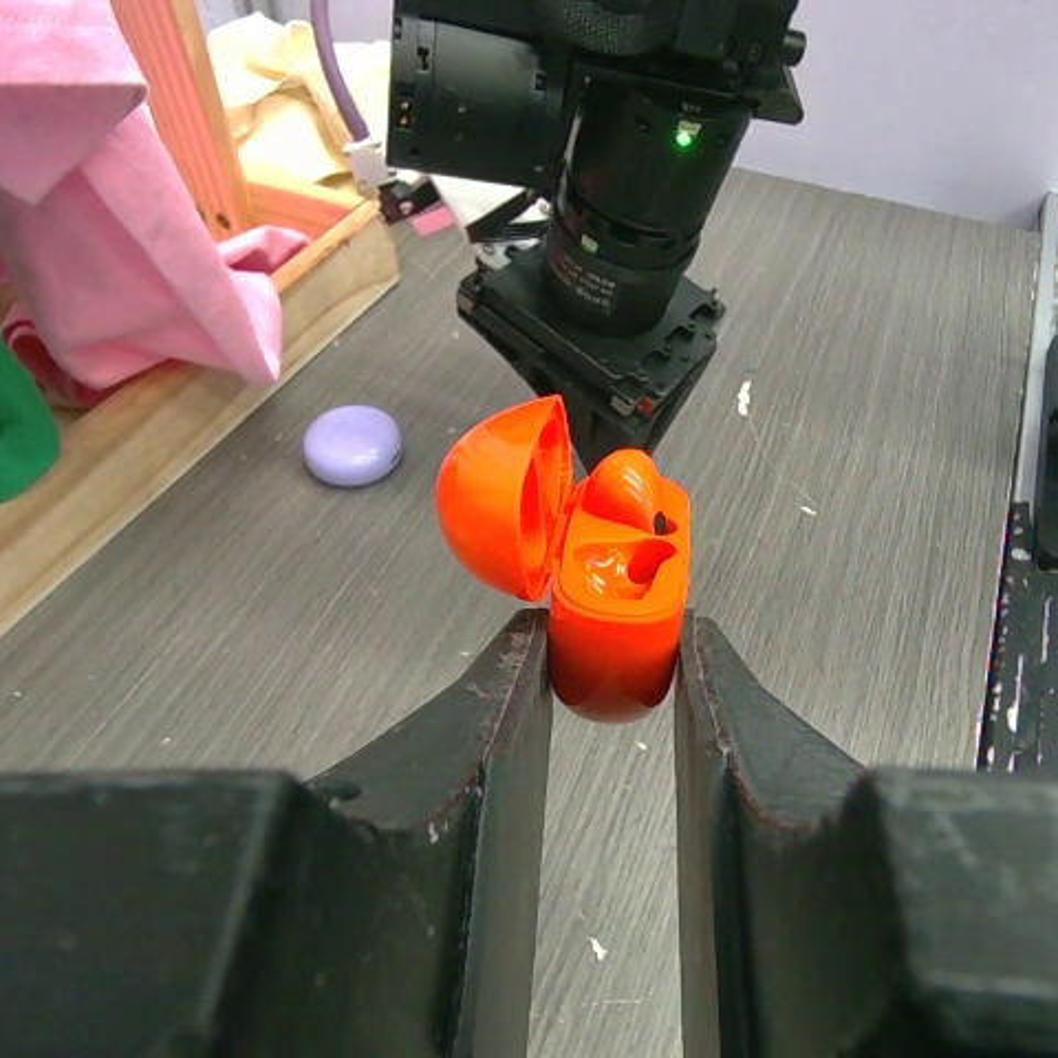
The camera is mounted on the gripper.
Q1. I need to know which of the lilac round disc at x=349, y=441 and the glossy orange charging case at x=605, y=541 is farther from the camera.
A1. the lilac round disc

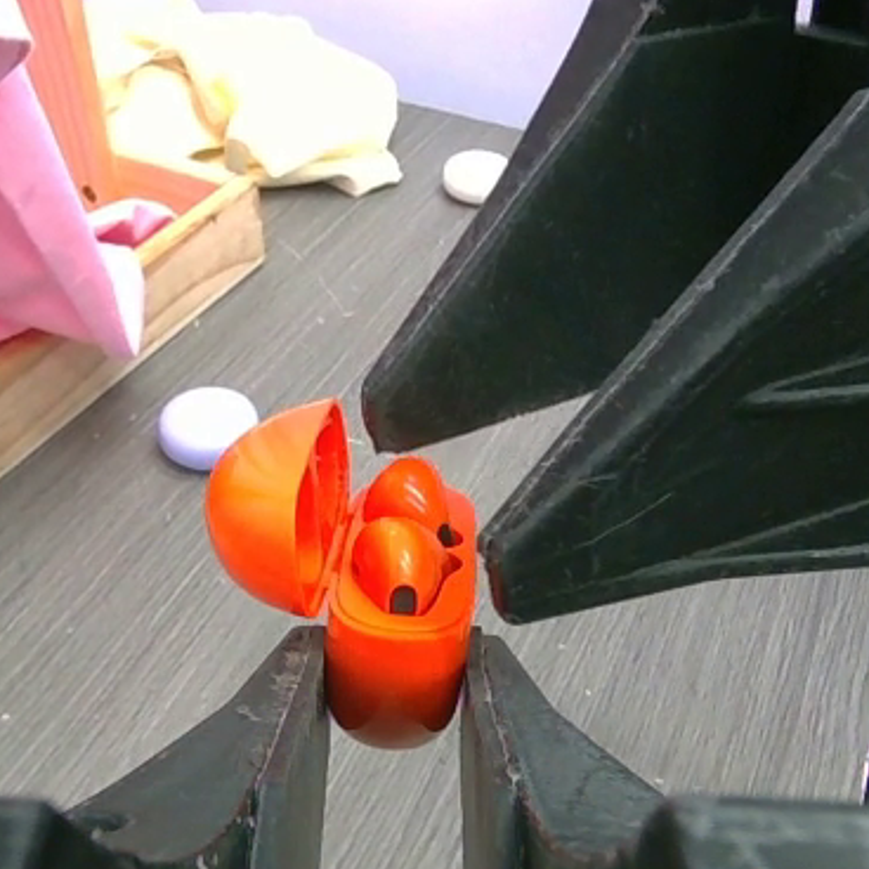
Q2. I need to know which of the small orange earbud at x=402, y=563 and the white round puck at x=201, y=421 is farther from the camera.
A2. the white round puck

